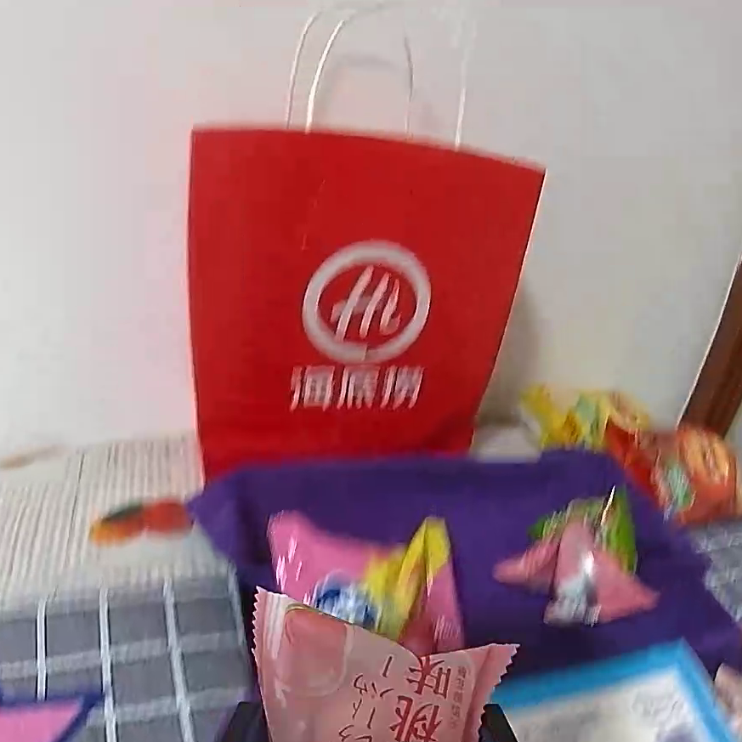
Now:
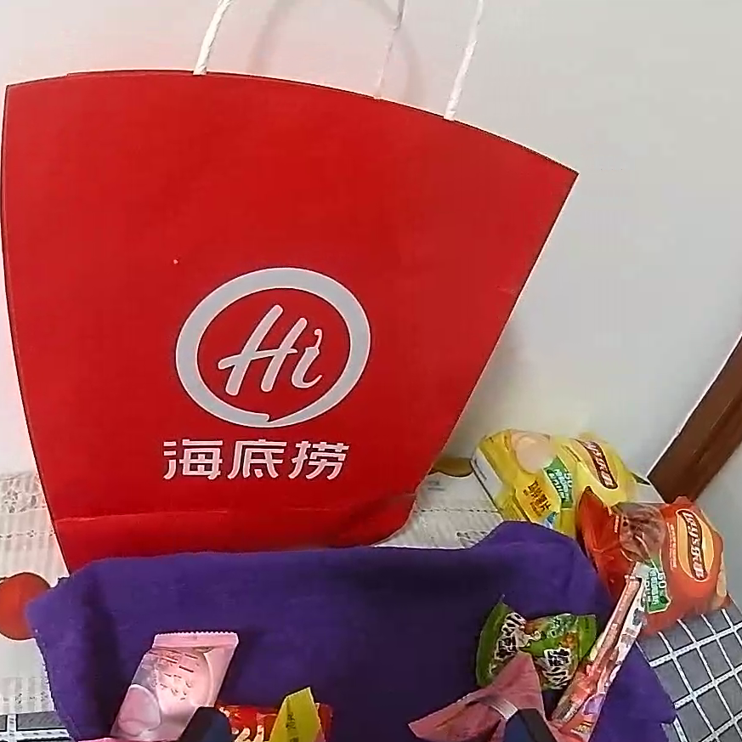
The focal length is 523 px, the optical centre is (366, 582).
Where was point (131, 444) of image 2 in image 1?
[269, 375]
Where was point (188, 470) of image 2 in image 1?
[309, 392]
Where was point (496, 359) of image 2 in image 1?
[523, 329]
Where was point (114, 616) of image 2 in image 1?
[259, 501]
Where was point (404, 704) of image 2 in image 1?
[486, 559]
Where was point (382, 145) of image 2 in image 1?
[420, 168]
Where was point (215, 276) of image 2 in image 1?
[329, 253]
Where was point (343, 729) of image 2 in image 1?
hidden
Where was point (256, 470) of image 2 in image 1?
[357, 396]
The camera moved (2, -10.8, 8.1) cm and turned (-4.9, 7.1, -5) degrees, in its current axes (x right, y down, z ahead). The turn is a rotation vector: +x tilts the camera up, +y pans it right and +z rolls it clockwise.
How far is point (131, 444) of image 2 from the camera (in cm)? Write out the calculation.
In image 1: (269, 375)
Lens distortion: too large to triangulate
Depth by eye ≈ 22.4 cm
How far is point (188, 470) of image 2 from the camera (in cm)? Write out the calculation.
In image 1: (309, 392)
Lens distortion: too large to triangulate
Depth by eye ≈ 25.0 cm
